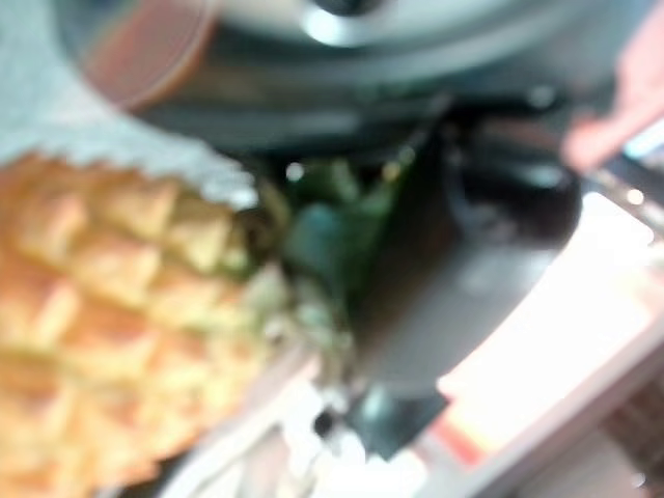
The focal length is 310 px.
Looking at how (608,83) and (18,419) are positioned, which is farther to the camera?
(18,419)

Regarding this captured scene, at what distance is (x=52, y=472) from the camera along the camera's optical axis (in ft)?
0.272

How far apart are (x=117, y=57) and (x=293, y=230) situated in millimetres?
38

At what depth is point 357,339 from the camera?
63 millimetres

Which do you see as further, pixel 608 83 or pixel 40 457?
pixel 40 457

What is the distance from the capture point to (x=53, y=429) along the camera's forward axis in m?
0.079

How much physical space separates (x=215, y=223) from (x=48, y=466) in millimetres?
79

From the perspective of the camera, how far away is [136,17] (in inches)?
2.38

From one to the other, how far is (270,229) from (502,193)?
5.3 centimetres

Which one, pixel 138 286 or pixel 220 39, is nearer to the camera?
pixel 220 39

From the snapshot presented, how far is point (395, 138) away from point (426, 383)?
47 millimetres

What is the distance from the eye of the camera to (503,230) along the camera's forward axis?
0.147 feet

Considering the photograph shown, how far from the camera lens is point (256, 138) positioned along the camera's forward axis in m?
0.059

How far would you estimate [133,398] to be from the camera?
89mm

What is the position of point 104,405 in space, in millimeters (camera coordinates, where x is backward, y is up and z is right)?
(-85, -39, -66)

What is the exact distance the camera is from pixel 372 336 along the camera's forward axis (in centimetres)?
6.1

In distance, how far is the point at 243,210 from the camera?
0.085 m

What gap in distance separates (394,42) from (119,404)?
0.353 ft

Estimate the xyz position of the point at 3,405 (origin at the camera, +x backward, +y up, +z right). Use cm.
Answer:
(-7.4, -3.5, -8.3)

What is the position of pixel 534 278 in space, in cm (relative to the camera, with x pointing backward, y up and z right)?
(-4.3, -0.2, 2.6)
